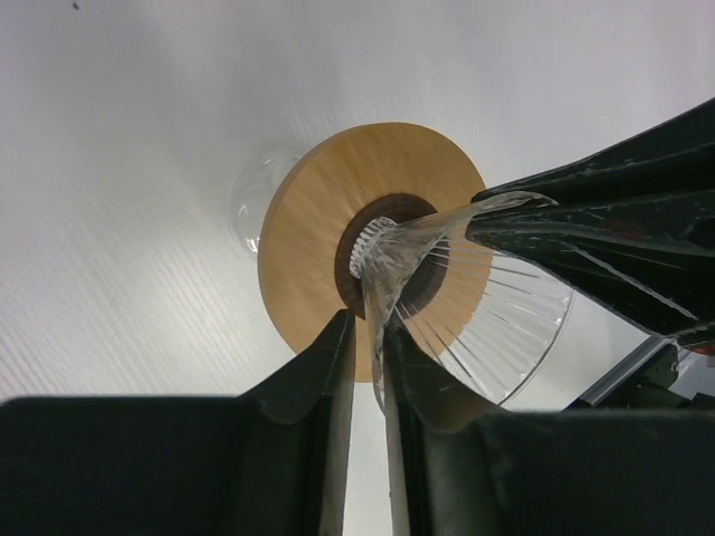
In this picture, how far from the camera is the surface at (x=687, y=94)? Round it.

51 cm

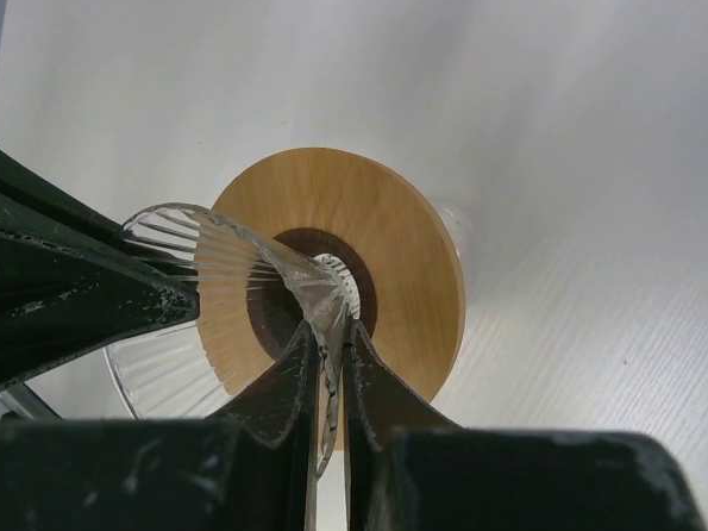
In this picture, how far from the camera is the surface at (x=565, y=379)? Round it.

28 cm

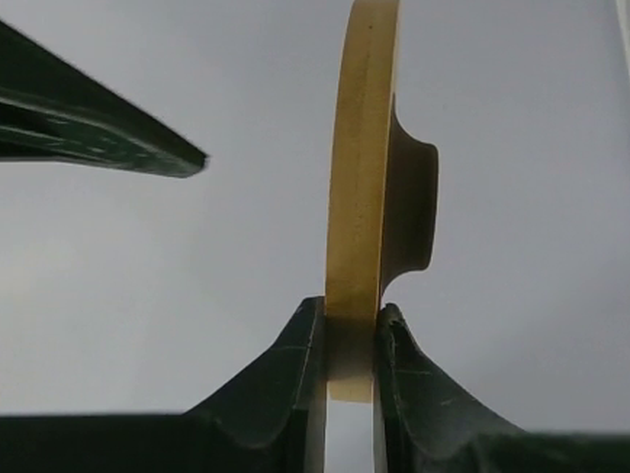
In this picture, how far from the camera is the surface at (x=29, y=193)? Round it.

65 cm

